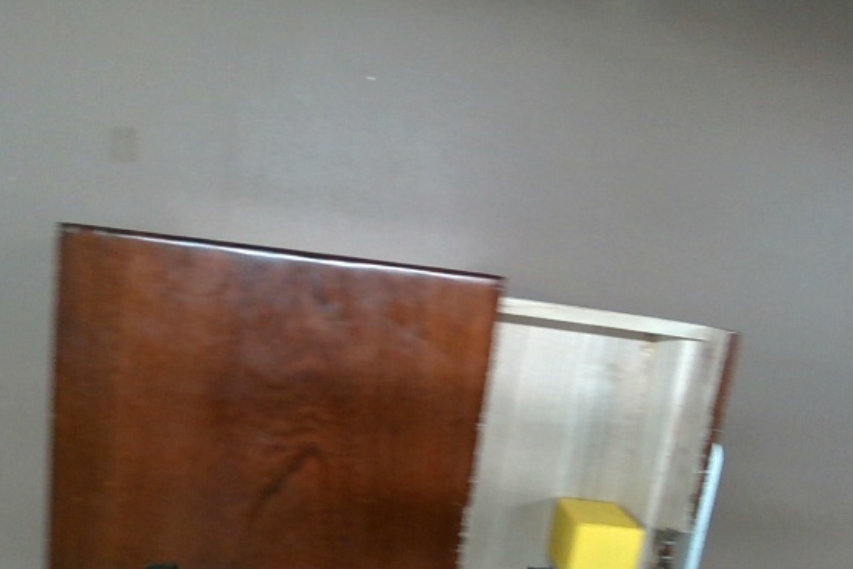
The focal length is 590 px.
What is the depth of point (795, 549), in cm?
59.5
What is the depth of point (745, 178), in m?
0.54
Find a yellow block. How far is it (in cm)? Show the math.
Position in the image: (593, 540)
Opposite edges: (549, 540), (641, 550)
Size in pixels = sqrt((641 - 549)^2 + (550 - 540)^2) = 93 px
True size ≈ 6.6 cm
Distance = focal length * true size / size in pixels = 590 * 6.6 / 93 = 41.9 cm
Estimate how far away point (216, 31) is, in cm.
50.9
